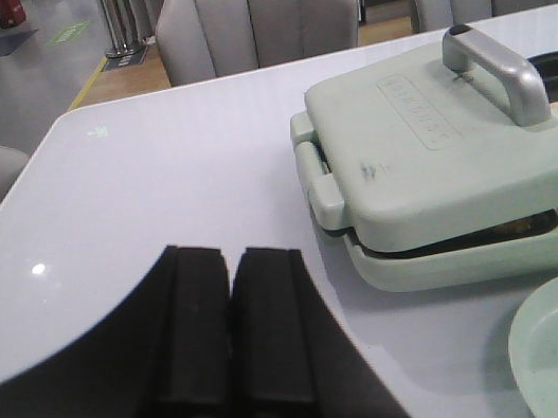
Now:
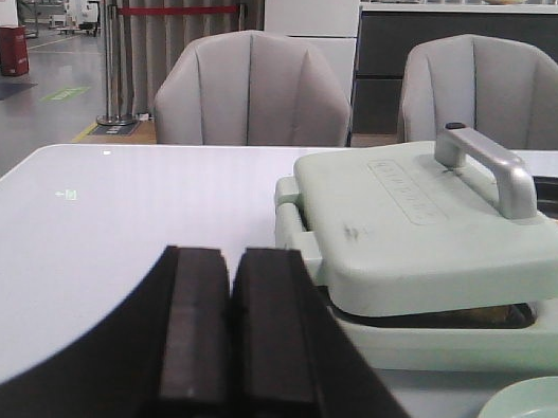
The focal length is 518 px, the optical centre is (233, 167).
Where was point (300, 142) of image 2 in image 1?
[310, 44]
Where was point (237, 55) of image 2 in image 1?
out of view
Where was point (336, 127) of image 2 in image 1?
[345, 19]
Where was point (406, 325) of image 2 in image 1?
[433, 251]
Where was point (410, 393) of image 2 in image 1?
[445, 305]
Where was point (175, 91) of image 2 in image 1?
[173, 22]
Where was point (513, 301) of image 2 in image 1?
[534, 211]
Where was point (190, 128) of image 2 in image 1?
[197, 57]
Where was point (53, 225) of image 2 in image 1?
[90, 199]
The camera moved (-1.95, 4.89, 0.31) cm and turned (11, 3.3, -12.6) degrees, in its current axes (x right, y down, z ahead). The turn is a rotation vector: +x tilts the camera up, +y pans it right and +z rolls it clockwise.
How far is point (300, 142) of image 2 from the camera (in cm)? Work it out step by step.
Match in image 1: (310, 44)
Lens distortion: small
With the camera's turn undone = (310, 44) rotated by (-11, -3.3, 12.6) degrees = (292, 161)
Shift in y = 161 − 142 = 19 px
Pixels from centre = 161 − 167 = -6 px
Depth = (focal length × move down − pixels from centre × move ahead) / shift = (518 × 4.89 − (-6) × 0.31) / 19 = (2533.02 − (-1.86)) / 19 = 2534.88 / 19 = 133.4 cm
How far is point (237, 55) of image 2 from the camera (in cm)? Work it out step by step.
Match in image 1: out of view, so can't triangulate
Depth ≈ 136.8 cm
